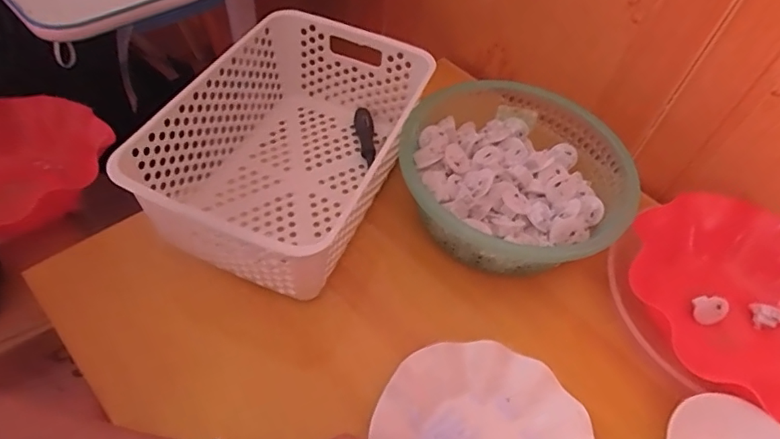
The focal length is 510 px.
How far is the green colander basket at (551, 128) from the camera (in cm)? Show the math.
Endpoints: (400, 172), (637, 172)
Real size: about 26.0 cm
Size in the image = 637 - 400 = 237 px
Depth = focal length * real size / size in the image = 510 * 26.0 / 237 = 55.9 cm
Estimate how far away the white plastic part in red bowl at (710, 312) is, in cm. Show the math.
Endpoints: (692, 309), (729, 309)
Real size: about 3.8 cm
Size in the image = 729 - 692 = 37 px
Depth = focal length * real size / size in the image = 510 * 3.8 / 37 = 52.4 cm
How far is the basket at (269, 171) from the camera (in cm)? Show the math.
Endpoints: (342, 22), (203, 260)
Real size: about 29.7 cm
Size in the image = sqrt((342 - 203)^2 + (260 - 22)^2) = 276 px
Depth = focal length * real size / size in the image = 510 * 29.7 / 276 = 54.9 cm
